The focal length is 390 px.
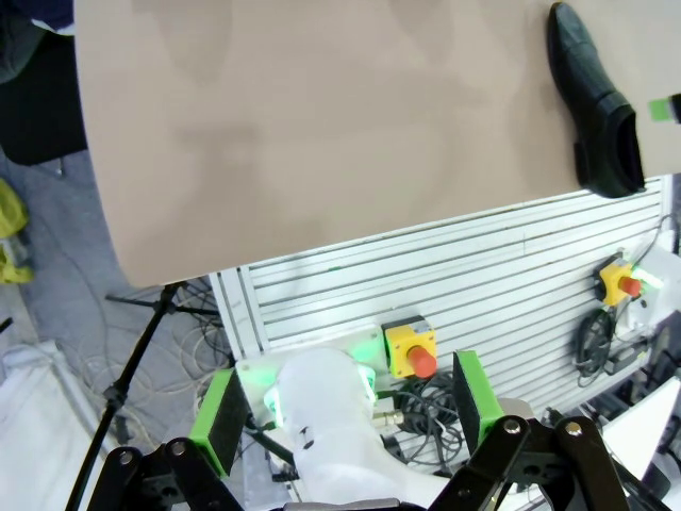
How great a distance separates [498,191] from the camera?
45.2 cm

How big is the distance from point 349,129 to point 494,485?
372mm

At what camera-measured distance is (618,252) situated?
2.346 ft

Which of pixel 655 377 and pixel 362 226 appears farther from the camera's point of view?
pixel 655 377

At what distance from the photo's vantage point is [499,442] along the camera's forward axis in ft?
0.286

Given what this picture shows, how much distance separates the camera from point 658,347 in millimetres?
2060

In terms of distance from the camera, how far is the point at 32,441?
37.28 inches

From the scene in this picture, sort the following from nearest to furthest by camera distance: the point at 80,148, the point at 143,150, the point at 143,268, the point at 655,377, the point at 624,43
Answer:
the point at 143,150 < the point at 143,268 < the point at 624,43 < the point at 80,148 < the point at 655,377

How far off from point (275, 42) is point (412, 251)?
1.238ft

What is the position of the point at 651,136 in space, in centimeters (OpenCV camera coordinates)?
(53.5, -21.8, 49.0)

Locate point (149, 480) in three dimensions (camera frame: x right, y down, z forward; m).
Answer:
(-0.058, 0.065, 0.092)

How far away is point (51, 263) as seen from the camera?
116.9cm

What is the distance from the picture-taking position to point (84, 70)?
307 millimetres

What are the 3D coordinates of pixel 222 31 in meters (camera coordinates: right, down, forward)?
(-0.123, -0.235, 0.332)

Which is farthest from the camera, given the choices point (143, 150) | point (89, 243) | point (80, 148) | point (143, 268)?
point (89, 243)

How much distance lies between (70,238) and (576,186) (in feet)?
4.922

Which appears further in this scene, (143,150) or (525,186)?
(525,186)

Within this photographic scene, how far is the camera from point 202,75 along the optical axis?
342 mm

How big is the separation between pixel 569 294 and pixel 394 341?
420mm

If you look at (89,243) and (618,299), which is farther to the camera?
(89,243)

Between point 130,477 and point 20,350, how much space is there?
1745 millimetres

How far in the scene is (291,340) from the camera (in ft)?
1.987

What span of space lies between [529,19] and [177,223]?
0.499 metres
